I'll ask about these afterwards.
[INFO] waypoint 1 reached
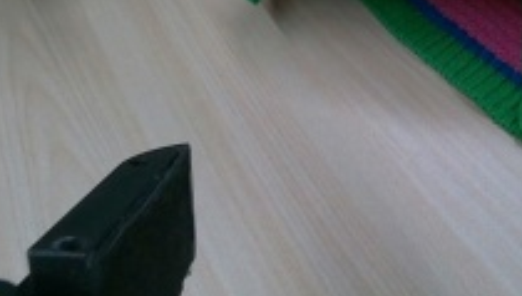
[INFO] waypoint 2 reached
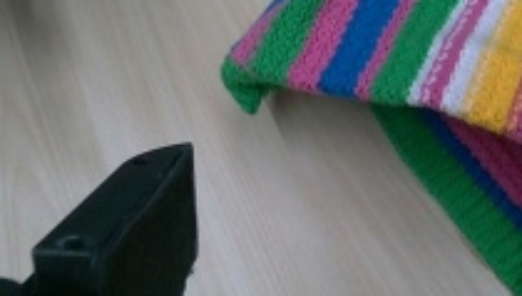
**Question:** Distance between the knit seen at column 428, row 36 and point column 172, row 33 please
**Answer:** About 5.5 inches, straight-line.

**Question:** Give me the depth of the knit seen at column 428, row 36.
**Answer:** Around 7.2 inches.

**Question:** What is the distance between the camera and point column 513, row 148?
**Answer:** Depth: 7.9 inches.

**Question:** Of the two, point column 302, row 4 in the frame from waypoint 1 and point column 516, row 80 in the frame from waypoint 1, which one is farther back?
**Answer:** The more distant is point column 302, row 4 in the frame from waypoint 1.

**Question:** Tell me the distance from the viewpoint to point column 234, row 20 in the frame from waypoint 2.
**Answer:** I'd say 10.6 inches.

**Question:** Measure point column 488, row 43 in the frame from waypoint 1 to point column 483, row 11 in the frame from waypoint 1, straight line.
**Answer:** That's roughly 0.7 inches.

